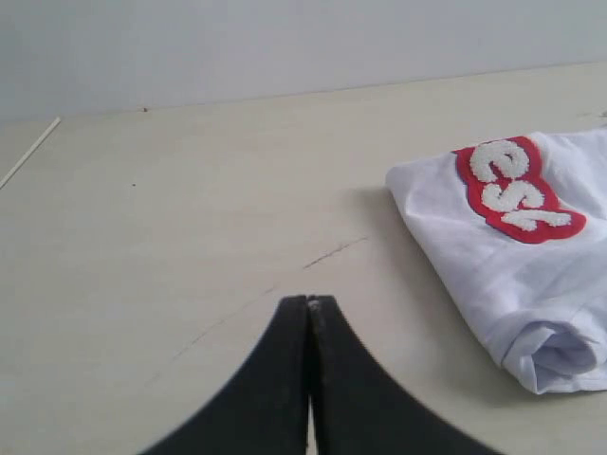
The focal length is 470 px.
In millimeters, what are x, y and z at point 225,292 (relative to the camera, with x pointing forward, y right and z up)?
(367, -60, -68)

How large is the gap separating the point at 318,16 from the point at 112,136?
31.3cm

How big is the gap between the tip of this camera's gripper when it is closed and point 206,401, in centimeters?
20.4

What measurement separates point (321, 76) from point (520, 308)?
45.9 cm

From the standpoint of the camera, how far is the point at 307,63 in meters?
0.647

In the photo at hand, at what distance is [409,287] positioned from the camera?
34.9cm

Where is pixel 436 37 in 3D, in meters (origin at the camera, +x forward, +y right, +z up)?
(0.632, 0.181, 0.228)

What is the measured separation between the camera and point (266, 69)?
651mm

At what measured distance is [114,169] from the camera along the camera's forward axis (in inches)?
21.63

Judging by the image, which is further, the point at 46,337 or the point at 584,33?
the point at 584,33

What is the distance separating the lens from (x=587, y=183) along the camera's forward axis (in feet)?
1.266

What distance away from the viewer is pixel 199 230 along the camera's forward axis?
436 mm

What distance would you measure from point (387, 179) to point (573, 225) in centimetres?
16.0

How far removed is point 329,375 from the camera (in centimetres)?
7.9

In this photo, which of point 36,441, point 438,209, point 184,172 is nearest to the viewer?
point 36,441

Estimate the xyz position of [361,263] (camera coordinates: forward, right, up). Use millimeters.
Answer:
(375, 48, -46)

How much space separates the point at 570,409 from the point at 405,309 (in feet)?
0.362

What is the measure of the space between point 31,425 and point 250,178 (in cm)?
29.1

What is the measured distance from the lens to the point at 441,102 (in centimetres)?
60.4

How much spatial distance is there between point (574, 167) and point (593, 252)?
0.372 feet

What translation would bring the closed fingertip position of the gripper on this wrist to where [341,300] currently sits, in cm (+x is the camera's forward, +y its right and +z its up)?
(22.6, 2.8, -3.8)

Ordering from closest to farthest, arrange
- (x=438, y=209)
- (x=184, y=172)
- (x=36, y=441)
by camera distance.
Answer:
1. (x=36, y=441)
2. (x=438, y=209)
3. (x=184, y=172)

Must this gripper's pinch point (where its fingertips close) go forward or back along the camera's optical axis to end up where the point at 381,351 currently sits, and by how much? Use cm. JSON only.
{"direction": "forward", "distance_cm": 18.8}

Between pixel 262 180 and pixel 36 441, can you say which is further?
pixel 262 180

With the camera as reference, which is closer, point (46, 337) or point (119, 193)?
point (46, 337)

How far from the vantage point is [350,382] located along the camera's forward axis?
3.03 inches

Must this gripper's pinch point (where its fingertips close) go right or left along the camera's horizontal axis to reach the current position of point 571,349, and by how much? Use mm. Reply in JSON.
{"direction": "right", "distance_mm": 151}
